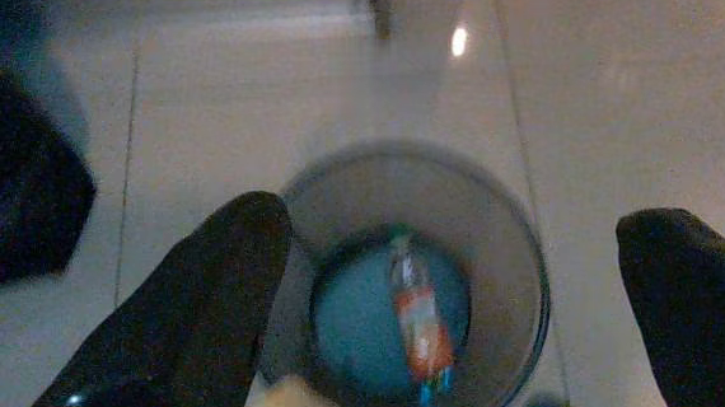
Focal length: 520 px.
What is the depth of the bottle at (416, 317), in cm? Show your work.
Actual size ≈ 4.7 cm
Endpoints: (398, 322), (437, 312)
Apparent size = √((437 - 398)² + (322 - 312)²) = 40 px
Depth = focal length · actual size / apparent size = 520 · 4.7 / 40 = 61.1 cm
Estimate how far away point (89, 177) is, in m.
0.691
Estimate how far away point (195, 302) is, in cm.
6.6
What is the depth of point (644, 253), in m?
0.093
